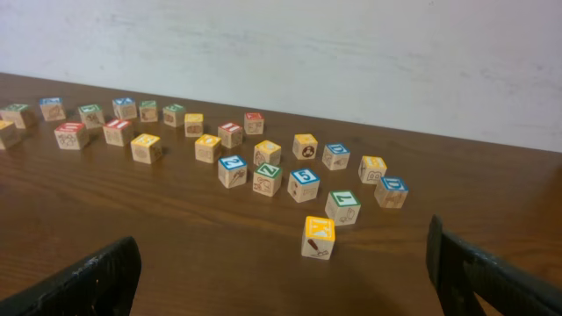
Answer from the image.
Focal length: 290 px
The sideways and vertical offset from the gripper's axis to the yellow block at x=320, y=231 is 4.2 centimeters to the right and 11.8 centimeters down.
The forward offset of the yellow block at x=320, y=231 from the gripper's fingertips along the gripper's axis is 16.0 centimeters.
